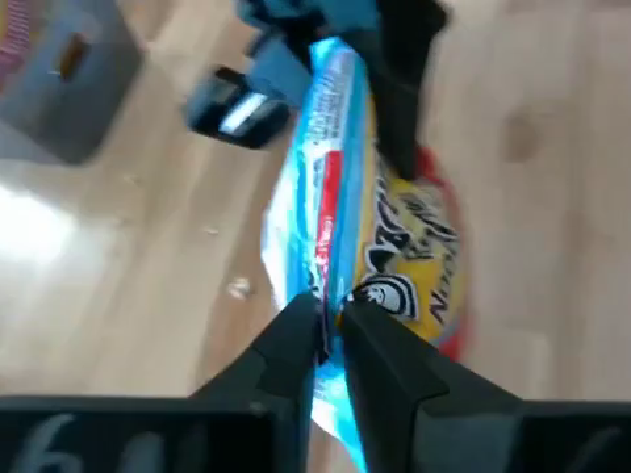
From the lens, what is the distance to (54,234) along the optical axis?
0.300 metres

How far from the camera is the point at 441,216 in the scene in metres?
0.147

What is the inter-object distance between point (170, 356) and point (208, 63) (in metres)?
0.228

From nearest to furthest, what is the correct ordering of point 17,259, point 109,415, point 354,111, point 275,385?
point 109,415, point 275,385, point 354,111, point 17,259

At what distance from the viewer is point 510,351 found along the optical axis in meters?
0.205

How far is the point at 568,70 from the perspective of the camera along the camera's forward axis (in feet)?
0.853

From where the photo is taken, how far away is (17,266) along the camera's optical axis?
11.66 inches

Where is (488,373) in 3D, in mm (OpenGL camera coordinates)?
(81, -65, -203)

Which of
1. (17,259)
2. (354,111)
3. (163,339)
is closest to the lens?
(354,111)

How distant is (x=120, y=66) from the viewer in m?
0.321

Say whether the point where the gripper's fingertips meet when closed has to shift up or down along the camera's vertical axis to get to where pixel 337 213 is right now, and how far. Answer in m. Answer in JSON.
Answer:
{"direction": "up", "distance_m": 0.026}

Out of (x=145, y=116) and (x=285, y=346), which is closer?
(x=285, y=346)

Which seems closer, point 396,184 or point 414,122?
point 396,184

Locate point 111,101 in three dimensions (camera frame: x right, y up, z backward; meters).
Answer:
(-0.156, 0.103, -0.318)

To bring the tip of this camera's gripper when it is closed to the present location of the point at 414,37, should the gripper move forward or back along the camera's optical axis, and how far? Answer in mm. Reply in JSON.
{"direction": "forward", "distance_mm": 65}

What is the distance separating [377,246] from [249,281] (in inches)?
5.79

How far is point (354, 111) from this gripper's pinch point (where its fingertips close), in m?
0.059

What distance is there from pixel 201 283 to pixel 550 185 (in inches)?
8.04

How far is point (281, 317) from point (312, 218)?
0.101ft

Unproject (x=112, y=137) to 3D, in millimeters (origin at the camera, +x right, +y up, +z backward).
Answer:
(-160, 78, -327)

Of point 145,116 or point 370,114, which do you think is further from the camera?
point 145,116

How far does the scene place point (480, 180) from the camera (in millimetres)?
244

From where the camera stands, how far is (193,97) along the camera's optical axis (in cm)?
21.4

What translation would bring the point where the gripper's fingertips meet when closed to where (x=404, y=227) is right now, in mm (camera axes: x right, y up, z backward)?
(22, 22, -18)

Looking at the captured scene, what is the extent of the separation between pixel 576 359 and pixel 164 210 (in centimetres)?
25.0

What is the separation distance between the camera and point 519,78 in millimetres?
266

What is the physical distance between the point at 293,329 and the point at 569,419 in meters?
0.052
